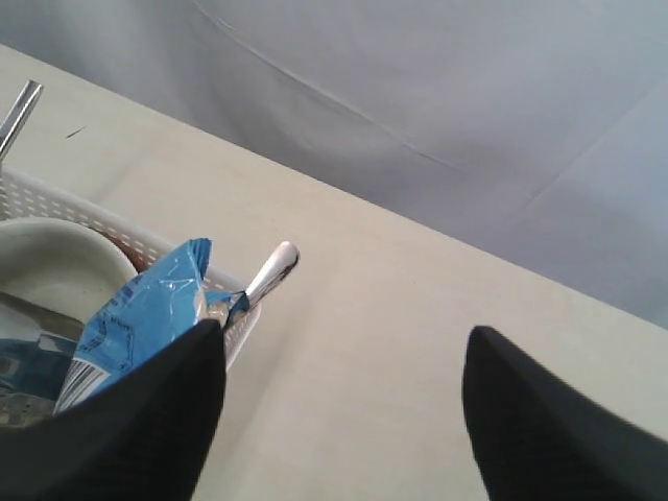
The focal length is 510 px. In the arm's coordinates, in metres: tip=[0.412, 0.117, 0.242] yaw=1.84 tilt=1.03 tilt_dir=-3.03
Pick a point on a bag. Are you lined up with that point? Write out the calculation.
Bag: pixel (137, 314)
Spot straight below the gripper: below the image
Gap right in the image ≈ -0.060 m
Gap up in the image ≈ 0.061 m
Image right, in the arm's axes = (cos(yaw), sin(yaw)) = (cos(1.84), sin(1.84)) = (-0.266, 0.964)
Image up, in the arm's axes = (-sin(yaw), cos(yaw)) = (-0.964, -0.266)
Move = gap right × image right + gap up × image up = -0.060 × (-0.266, 0.964) + 0.061 × (-0.964, -0.266) = (-0.043, -0.074) m
New position = tip + move = (0.412, 0.117) + (-0.043, -0.074) = (0.369, 0.043) m
Distance to move = √((-0.043)² + (-0.074)²) = 0.086 m
Lined up (within 0.02 m)? 0.086 ≥ 0.02, so no
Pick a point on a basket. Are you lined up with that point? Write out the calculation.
Basket: pixel (63, 204)
Spot straight below the gripper: below the image
Gap right in the image ≈ -0.131 m
Gap up in the image ≈ 0.169 m
Image right, in the arm's axes = (cos(yaw), sin(yaw)) = (cos(1.84), sin(1.84)) = (-0.266, 0.964)
Image up, in the arm's axes = (-sin(yaw), cos(yaw)) = (-0.964, -0.266)
Move = gap right × image right + gap up × image up = -0.131 × (-0.266, 0.964) + 0.169 × (-0.964, -0.266) = (-0.128, -0.171) m
New position = tip + move = (0.412, 0.117) + (-0.128, -0.171) = (0.284, -0.054) m
Distance to move = √((-0.128)² + (-0.171)²) = 0.214 m
Lined up (within 0.02 m)? 0.214 ≥ 0.02, so no
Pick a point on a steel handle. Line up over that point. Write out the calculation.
Steel handle: pixel (273, 266)
Spot straight below the gripper: below the image
Gap right in the image ≈ 0.004 m
Gap up in the image ≈ 0.128 m
Image right, in the arm's axes = (cos(yaw), sin(yaw)) = (cos(1.84), sin(1.84)) = (-0.266, 0.964)
Image up, in the arm's axes = (-sin(yaw), cos(yaw)) = (-0.964, -0.266)
Move = gap right × image right + gap up × image up = 0.004 × (-0.266, 0.964) + 0.128 × (-0.964, -0.266) = (-0.124, -0.030) m
New position = tip + move = (0.412, 0.117) + (-0.124, -0.030) = (0.288, 0.087) m
Distance to move = √((-0.124)² + (-0.030)²) = 0.128 m
Lined up before the move (within 0.02 m)? 0.128 ≥ 0.02, so no
